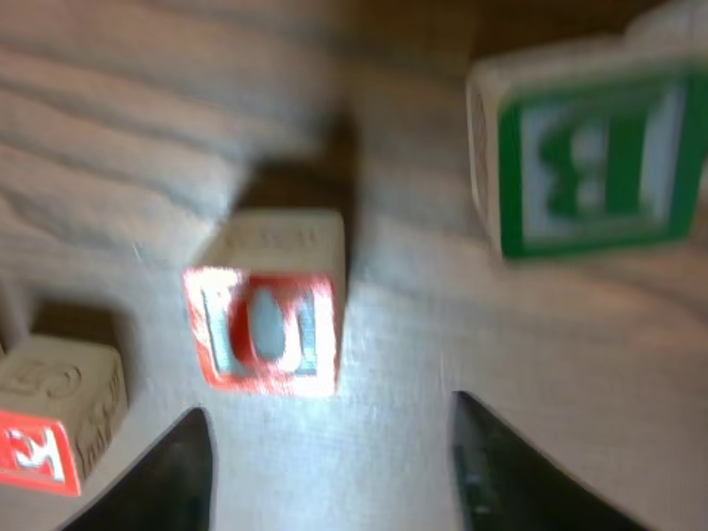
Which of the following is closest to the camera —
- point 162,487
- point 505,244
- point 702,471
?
point 162,487

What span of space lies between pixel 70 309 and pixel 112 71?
0.233 ft

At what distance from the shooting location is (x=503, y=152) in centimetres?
7.8

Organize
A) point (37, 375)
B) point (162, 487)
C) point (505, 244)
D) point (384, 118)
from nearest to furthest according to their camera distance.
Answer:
point (162, 487) < point (505, 244) < point (384, 118) < point (37, 375)

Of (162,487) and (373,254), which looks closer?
(162,487)

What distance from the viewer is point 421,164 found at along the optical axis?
0.360 ft

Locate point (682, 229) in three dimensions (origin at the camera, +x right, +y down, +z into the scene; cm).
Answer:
(5.4, -0.6, 8.2)

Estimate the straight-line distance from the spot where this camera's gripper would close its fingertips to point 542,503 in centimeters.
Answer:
4.7

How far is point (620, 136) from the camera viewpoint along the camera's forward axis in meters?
0.075

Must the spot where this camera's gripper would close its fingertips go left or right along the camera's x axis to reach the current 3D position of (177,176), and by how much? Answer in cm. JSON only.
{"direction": "left", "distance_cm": 3.5}

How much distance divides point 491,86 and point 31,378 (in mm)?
135

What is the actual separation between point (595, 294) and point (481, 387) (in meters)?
0.040

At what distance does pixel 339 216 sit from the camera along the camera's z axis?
11.7cm

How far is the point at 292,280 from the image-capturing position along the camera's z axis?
0.300 ft

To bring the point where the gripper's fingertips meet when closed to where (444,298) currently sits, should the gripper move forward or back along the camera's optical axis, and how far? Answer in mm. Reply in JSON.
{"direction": "forward", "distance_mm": 32}

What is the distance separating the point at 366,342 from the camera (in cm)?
13.5

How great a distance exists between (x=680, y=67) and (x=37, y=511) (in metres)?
0.244

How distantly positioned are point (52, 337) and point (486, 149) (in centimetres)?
13.4

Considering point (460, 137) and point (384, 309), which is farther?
point (384, 309)

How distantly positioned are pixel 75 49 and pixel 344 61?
0.059 metres

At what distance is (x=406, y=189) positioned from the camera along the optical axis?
0.113 meters

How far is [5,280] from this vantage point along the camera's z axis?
0.427ft

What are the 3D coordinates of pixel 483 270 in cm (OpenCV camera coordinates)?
(3.2, 0.1, 12.2)

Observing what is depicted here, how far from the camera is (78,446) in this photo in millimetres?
123

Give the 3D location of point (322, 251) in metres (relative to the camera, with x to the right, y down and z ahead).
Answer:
(-0.007, -0.003, 0.100)

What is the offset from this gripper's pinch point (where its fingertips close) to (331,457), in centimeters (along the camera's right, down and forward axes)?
(0.0, 2.9, 6.4)

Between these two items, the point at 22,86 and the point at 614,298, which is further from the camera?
the point at 614,298
